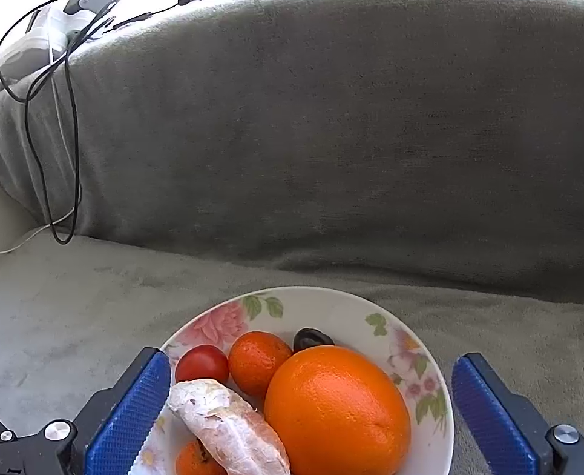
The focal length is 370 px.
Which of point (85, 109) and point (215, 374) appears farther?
point (85, 109)

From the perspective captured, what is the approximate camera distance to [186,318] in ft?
0.896

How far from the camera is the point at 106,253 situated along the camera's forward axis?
1.167 feet

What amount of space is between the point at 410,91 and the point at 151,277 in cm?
25.6

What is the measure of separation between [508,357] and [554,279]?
0.074m

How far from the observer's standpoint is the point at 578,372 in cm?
16.9

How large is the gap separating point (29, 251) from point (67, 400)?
25.7 cm

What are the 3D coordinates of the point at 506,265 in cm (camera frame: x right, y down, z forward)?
(14.9, 1.8, 22.8)

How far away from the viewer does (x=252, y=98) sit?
220 mm

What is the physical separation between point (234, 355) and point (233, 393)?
4.0cm

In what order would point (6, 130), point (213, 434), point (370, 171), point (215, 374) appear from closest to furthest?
point (213, 434) → point (215, 374) → point (370, 171) → point (6, 130)

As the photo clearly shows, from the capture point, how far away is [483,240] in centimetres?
22.8

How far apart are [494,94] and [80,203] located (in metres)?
0.413

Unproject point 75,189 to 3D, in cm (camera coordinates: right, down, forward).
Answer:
(-22.6, -5.2, 34.2)

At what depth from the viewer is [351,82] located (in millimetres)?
192

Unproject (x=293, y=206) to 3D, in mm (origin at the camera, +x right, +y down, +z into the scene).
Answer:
(1, -23, 271)

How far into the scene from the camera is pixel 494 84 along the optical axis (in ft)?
0.525

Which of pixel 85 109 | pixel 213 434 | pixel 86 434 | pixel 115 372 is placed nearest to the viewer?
pixel 86 434

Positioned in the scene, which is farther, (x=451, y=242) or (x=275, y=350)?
(x=451, y=242)

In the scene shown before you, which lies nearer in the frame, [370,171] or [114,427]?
[114,427]

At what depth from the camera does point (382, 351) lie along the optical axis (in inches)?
7.76

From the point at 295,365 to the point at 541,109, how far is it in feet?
0.596

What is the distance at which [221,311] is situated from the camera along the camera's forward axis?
9.22 inches
